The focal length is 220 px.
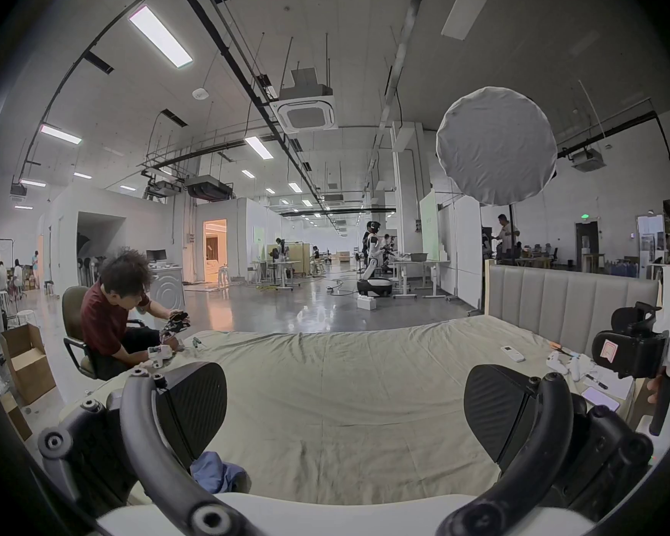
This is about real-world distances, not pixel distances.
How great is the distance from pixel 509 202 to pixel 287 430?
5.771 feet

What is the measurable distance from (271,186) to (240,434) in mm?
8504

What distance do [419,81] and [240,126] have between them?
522.5 centimetres

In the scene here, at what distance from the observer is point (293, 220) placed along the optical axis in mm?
7750

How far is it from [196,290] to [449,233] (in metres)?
6.644

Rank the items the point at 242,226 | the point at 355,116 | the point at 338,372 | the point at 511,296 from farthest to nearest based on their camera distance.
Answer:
the point at 242,226
the point at 355,116
the point at 511,296
the point at 338,372

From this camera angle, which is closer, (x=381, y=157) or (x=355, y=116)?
(x=355, y=116)

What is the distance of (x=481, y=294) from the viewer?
8.453ft

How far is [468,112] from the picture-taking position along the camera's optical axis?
91.1 cm

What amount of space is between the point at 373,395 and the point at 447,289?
393.6cm

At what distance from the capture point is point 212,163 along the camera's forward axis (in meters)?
6.402

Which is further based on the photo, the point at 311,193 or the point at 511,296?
the point at 311,193

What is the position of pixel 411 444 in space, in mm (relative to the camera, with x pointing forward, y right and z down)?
(403, 181, 440)

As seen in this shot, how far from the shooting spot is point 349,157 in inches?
305.83

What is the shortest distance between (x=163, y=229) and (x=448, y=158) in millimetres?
8557

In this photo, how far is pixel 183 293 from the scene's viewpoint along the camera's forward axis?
2432 millimetres

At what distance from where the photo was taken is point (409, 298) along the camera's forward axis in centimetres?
401.2

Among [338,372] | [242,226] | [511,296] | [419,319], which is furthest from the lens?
[242,226]

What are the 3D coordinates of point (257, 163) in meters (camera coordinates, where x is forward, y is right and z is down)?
(7.246, -2.954, -3.866)

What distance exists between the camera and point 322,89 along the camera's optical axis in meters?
2.591

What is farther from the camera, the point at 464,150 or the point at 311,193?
the point at 311,193

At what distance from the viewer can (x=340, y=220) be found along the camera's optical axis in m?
7.789

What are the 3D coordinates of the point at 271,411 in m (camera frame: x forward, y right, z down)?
(0.564, -0.199, 0.441)
